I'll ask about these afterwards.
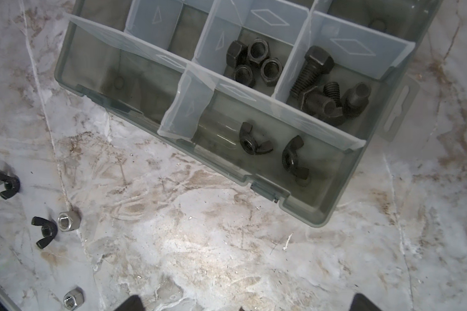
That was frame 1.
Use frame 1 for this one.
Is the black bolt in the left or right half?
Right

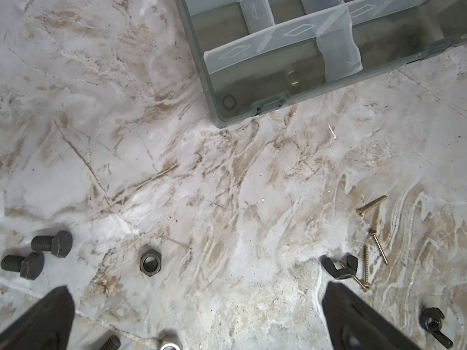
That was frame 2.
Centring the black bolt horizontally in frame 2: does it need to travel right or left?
Right

